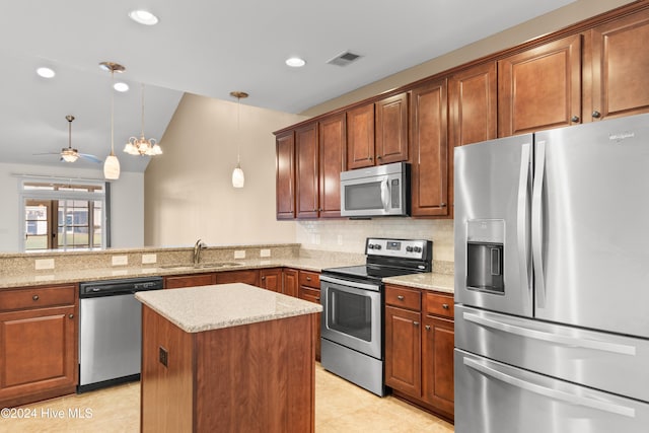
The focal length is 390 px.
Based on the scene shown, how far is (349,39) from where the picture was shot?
2.94 meters

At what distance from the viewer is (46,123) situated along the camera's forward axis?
694cm

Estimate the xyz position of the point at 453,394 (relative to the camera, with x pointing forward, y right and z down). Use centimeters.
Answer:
(248, 82, 114)

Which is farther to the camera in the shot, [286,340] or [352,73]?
[352,73]

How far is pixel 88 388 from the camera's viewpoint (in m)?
3.13

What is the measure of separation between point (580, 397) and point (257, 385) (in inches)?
57.4

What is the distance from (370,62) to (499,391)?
2.68 meters

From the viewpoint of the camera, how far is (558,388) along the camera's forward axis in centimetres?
183

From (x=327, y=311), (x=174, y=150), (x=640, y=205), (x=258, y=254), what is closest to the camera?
(x=640, y=205)

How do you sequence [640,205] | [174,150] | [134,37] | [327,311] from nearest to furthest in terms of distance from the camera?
[640,205]
[134,37]
[327,311]
[174,150]

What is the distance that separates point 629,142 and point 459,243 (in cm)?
95

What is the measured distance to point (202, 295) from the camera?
2176mm

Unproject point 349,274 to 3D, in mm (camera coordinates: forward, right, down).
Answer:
(3256, 208, 483)

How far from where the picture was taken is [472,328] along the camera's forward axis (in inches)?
88.3

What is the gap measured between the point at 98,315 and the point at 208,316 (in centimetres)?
200

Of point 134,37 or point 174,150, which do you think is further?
point 174,150

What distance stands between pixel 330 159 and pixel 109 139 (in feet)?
19.3

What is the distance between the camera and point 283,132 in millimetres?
4629

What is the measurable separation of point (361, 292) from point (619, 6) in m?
2.43

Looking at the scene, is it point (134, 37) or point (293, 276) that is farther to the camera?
point (293, 276)

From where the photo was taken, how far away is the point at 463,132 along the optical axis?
9.00 ft

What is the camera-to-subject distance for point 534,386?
1.91m

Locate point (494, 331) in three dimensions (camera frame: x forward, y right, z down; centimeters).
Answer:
(212, 92, 62)
